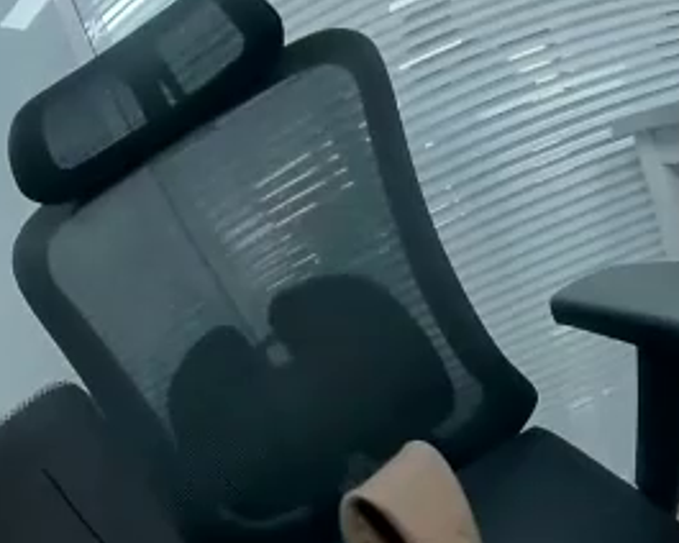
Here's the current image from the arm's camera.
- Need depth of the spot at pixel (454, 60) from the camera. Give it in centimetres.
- 50.7 cm
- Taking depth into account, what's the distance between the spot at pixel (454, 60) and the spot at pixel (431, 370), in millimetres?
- 420 mm
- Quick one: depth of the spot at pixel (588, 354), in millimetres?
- 525 mm
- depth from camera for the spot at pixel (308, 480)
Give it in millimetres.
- 411 mm
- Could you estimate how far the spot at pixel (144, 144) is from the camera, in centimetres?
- 49.0 cm
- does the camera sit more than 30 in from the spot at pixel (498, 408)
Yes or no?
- no
